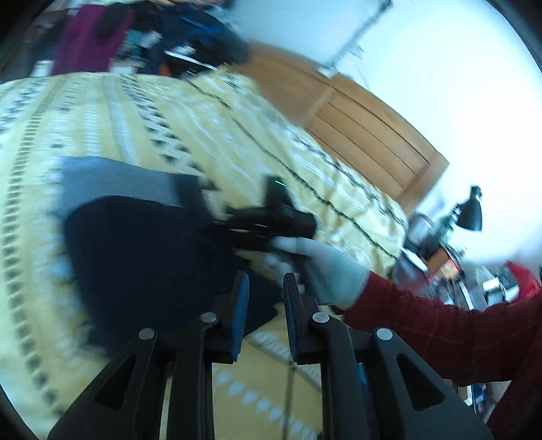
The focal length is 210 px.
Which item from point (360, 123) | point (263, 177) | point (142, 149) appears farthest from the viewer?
point (360, 123)

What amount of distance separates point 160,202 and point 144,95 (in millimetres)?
602

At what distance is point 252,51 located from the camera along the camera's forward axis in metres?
1.035

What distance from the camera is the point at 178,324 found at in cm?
17.5

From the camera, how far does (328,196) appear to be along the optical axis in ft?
2.003

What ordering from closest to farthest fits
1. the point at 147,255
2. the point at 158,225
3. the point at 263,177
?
the point at 147,255 → the point at 158,225 → the point at 263,177

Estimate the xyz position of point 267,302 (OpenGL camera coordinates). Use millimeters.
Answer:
(-1, -107, -269)

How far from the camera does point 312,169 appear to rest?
2.156ft

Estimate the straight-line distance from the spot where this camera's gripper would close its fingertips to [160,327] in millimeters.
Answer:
124

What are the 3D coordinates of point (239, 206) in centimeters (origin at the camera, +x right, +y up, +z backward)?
(-5.7, 3.4, -41.7)

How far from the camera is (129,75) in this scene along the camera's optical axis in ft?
2.209

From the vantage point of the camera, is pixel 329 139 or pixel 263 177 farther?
pixel 329 139

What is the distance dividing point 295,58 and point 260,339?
133.1cm

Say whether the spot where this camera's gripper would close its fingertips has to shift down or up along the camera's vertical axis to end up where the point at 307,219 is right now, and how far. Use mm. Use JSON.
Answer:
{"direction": "up", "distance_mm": 40}

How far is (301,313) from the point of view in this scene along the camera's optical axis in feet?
0.266

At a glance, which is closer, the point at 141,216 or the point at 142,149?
the point at 141,216

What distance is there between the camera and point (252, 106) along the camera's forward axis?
803mm

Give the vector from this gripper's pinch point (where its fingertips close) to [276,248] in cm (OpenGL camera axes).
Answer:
(1.1, 0.1, -15.0)

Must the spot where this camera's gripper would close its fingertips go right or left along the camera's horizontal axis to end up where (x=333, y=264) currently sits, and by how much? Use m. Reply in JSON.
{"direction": "right", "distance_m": 0.088}

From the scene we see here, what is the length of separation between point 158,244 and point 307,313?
202 millimetres

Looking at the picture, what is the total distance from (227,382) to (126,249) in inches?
7.10

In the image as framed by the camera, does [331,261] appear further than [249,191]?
No

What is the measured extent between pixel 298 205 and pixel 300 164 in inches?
6.83

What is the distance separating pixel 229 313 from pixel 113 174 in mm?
287

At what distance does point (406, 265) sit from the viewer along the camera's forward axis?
0.621 meters

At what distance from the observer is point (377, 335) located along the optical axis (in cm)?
6.2

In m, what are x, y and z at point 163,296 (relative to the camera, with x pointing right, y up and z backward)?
(-0.107, -0.074, -0.184)
